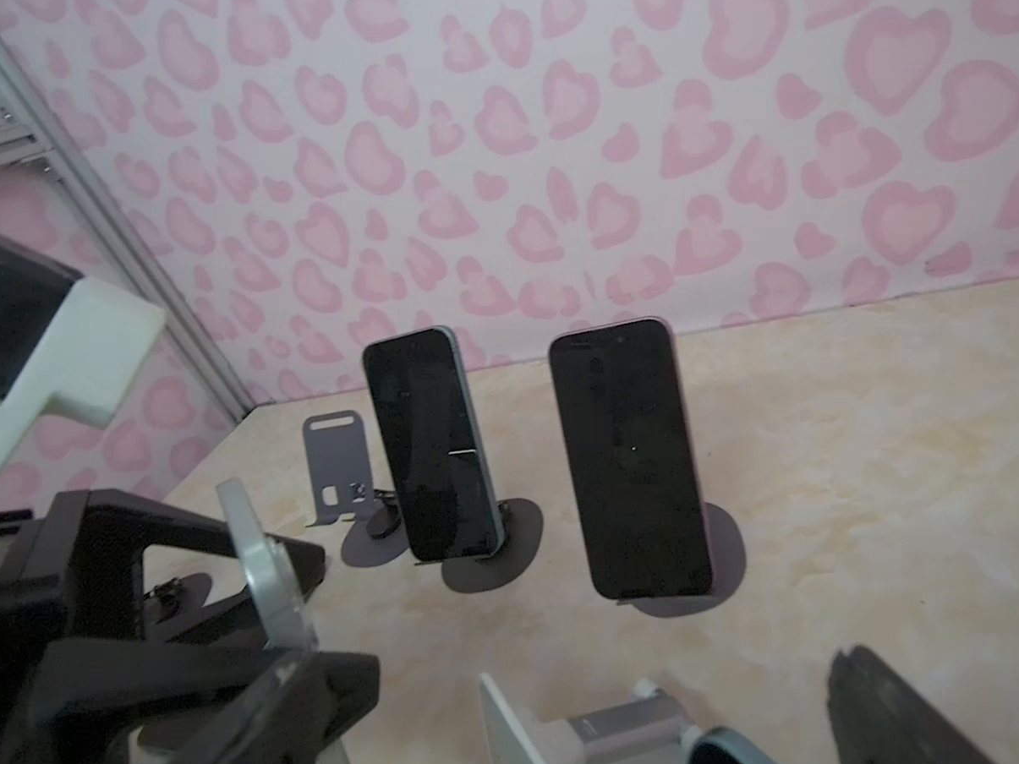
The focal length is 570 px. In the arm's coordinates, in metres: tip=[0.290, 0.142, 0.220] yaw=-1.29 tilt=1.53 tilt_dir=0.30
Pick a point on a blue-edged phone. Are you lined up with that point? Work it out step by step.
Blue-edged phone: pixel (410, 364)
Going straight down, the gripper lands: below the image
Offset right in the image ≈ -0.130 m
Offset up in the image ≈ 0.267 m
Image right, in the arm's axes = (cos(yaw), sin(yaw)) = (cos(-1.29), sin(-1.29)) = (0.277, -0.961)
Image up, in the arm's axes = (-sin(yaw), cos(yaw)) = (0.961, 0.277)
Move = offset right × image right + offset up × image up = -0.130 × (0.277, -0.961) + 0.267 × (0.961, 0.277) = (0.221, 0.199) m
Goal = tip + move = (0.290, 0.142) + (0.221, 0.199) = (0.511, 0.341) m
Distance to move = √(0.221² + 0.199²) = 0.297 m
Lined up (within 0.02 m)? 0.297 ≥ 0.02, so no
